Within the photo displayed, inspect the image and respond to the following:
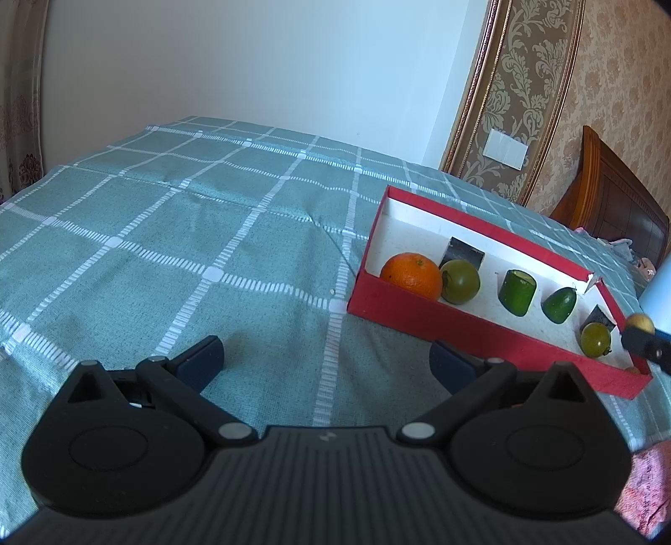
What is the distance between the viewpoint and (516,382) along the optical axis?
8.1cm

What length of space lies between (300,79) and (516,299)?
725mm

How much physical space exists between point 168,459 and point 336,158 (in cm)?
47.2

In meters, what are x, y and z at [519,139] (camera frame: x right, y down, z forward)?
(0.595, -0.388, 0.777)

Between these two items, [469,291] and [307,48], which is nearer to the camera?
[469,291]

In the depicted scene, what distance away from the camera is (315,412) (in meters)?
0.137

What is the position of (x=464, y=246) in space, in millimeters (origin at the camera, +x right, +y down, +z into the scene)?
(116, -16, 245)

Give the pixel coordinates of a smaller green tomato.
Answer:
(594,340)

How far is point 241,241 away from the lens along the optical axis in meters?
0.238

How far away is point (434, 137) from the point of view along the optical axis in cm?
81.1

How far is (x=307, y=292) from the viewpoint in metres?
0.207

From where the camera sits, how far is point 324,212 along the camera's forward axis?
31.1 cm

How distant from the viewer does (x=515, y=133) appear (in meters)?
0.763

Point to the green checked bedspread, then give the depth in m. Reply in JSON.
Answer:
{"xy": [167, 252], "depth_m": 0.207}

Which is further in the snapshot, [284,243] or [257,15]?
[257,15]

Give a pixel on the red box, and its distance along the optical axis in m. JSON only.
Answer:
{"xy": [420, 310], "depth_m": 0.181}

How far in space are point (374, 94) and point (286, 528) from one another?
2.876 ft

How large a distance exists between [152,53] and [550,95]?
1170 millimetres

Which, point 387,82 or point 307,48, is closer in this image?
point 307,48

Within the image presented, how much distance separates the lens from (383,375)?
165 millimetres
